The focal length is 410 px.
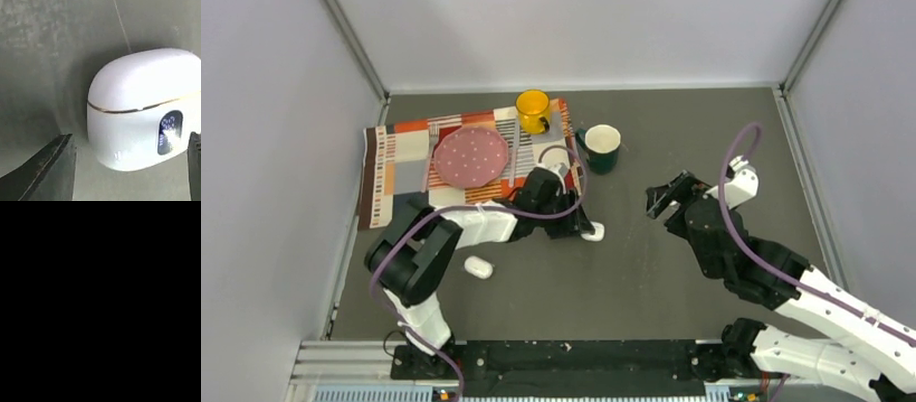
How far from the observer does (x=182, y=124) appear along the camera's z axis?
0.155 meters

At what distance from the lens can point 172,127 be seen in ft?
0.498

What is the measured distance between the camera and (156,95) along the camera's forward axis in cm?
14.3

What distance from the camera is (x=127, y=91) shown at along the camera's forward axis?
0.138 meters

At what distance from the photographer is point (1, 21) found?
4.97 inches

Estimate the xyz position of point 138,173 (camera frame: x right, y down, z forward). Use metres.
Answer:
(0.017, 0.033, 0.184)

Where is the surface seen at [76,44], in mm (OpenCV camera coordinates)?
(-8, -20, 144)

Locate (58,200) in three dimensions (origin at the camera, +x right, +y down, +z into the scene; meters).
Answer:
(-0.012, 0.030, 0.123)

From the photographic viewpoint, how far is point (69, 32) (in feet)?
0.462

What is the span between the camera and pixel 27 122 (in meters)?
0.143

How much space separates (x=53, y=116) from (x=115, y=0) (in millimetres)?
48

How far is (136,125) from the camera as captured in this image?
142mm

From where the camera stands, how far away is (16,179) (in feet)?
0.339

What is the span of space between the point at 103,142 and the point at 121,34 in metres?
0.041

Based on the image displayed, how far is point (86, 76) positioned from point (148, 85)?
0.080 ft

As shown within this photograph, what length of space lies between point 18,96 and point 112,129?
0.034m

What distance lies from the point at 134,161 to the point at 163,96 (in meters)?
0.027
